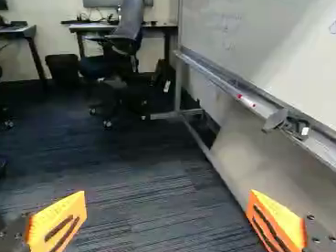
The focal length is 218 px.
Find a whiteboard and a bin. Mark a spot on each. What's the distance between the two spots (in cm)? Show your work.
Whiteboard: pixel (298, 28), depth ~ 70.6 cm
Bin: pixel (64, 67), depth ~ 278.0 cm
Offset in the image plane ~ 180.5 cm
Depth offset = 278.0 - 70.6 = 207.4 cm
Total distance = sqrt(offset in the image plane**2 + depth offset**2) = sqrt(180.5**2 + 207.4**2) = 274.9 cm
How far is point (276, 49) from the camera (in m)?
0.815
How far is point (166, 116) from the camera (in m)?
2.171
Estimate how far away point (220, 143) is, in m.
1.596
